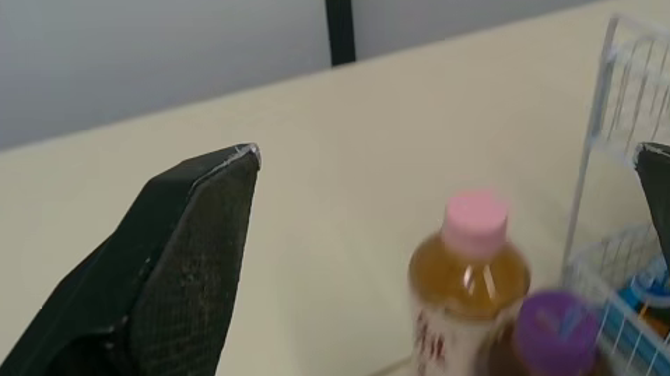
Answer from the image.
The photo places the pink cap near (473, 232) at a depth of 247 mm.
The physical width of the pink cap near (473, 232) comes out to 28 mm.
